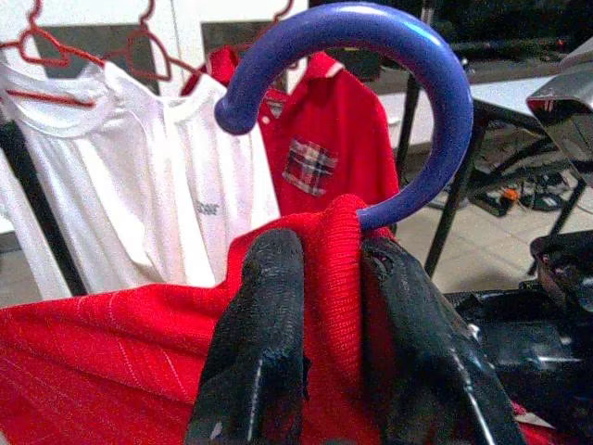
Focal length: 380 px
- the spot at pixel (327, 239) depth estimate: 8.1 centimeters
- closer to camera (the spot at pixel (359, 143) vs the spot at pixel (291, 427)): the spot at pixel (291, 427)
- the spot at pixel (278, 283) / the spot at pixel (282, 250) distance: 1.0 centimeters
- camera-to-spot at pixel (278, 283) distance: 6.9 centimeters
